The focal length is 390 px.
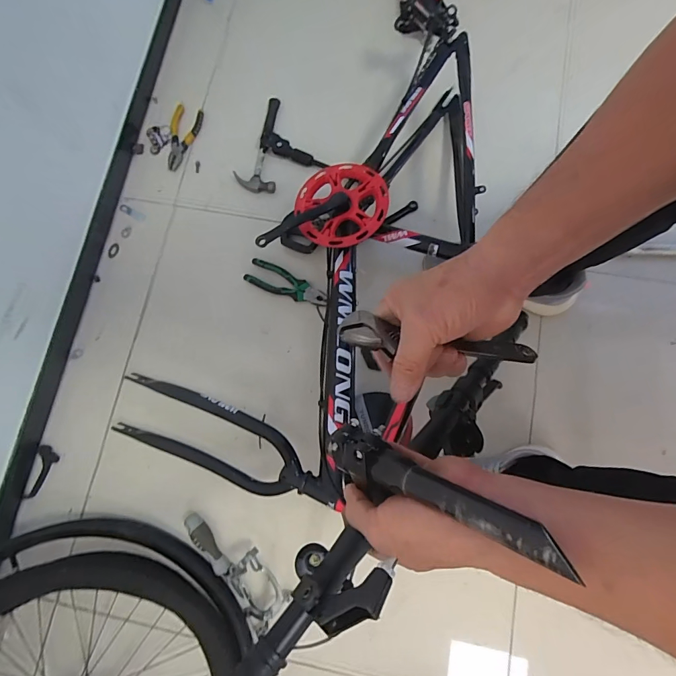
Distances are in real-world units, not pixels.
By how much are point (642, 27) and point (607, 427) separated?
36.62 inches

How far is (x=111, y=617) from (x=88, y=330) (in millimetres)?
516

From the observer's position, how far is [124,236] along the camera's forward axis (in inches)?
31.68

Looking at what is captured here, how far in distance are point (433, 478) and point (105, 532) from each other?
2.194 feet

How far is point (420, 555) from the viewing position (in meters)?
0.264

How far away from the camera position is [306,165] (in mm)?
840

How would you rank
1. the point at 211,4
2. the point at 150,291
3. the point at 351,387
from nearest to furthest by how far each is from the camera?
1. the point at 351,387
2. the point at 150,291
3. the point at 211,4

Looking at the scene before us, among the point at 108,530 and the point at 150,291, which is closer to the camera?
the point at 108,530

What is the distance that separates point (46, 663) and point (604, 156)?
3.226 feet

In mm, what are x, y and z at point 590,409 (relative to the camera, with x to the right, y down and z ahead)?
(532, 151, 810)

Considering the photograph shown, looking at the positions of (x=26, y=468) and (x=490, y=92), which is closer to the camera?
(x=26, y=468)

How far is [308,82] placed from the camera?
3.731 ft

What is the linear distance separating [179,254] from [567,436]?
0.911 metres

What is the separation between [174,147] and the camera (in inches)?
32.57

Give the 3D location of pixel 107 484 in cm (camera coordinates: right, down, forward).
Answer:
(-41.7, 26.5, 69.6)

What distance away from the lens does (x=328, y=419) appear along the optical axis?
0.616m

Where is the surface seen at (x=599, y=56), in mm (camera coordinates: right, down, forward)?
(631, -681, 930)

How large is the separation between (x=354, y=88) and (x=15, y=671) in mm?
1504

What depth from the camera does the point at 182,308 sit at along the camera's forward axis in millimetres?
787

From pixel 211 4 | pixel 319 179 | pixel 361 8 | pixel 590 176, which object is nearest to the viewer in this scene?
pixel 590 176

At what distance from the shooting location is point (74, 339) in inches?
30.12

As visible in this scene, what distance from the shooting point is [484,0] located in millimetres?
915
